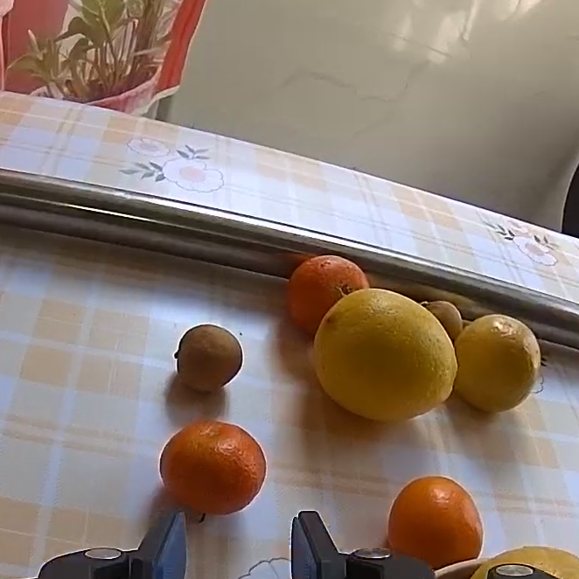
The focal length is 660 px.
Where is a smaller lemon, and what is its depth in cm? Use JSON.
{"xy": [497, 361], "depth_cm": 29.2}
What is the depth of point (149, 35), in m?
0.96
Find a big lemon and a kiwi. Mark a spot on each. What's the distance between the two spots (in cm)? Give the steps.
Big lemon: at (385, 354), depth ≈ 25.4 cm
Kiwi: at (210, 357), depth ≈ 26.0 cm
Difference across the image ≈ 6.9 cm
Depth difference = 26.0 - 25.4 = 0.6 cm
Straight-line distance = √(difference across the image² + depth difference²) = √(6.9² + 0.6²) = 6.9 cm
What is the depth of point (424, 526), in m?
0.22
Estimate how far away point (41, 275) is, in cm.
29.4
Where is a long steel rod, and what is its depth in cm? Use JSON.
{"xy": [73, 208], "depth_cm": 30.2}
